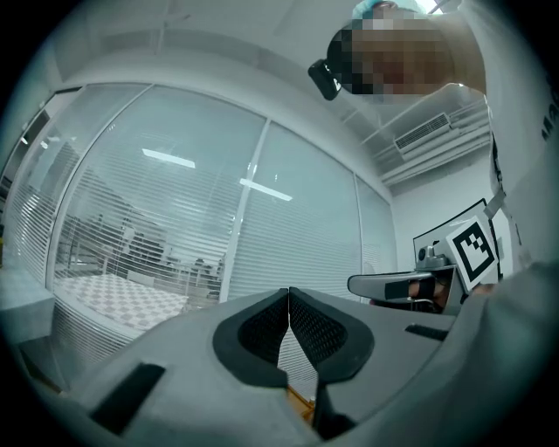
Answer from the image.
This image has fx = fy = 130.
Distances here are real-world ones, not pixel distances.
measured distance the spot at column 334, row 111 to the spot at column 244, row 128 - 163.2 centimeters
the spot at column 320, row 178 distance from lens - 103.2 centimeters
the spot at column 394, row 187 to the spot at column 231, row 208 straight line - 268.9 centimeters
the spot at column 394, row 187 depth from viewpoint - 193.5 centimeters
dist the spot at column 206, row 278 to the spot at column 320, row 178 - 103.5 centimeters
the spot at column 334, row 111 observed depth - 152.7 centimeters
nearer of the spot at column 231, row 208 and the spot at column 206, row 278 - The spot at column 206, row 278
